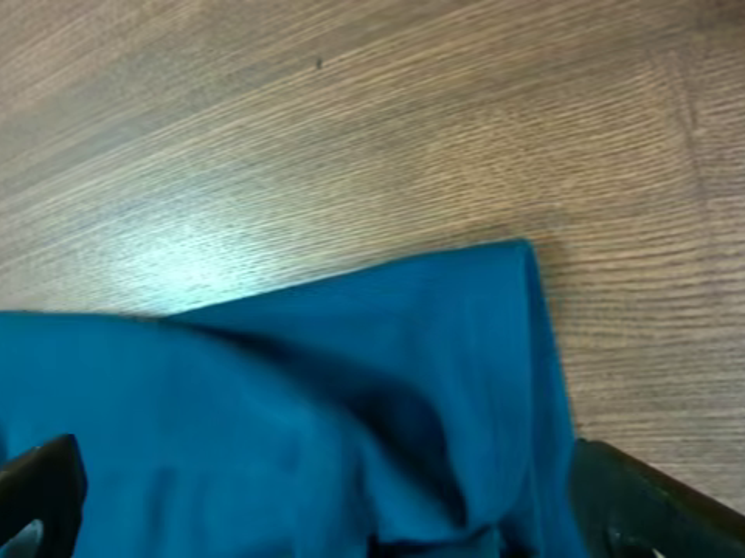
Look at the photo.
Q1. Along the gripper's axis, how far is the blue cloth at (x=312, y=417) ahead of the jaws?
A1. 4.2 in

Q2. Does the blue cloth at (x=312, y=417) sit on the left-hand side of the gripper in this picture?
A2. yes

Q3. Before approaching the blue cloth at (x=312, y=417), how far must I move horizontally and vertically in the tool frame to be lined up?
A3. 0.5 in to the left, 3.1 in down

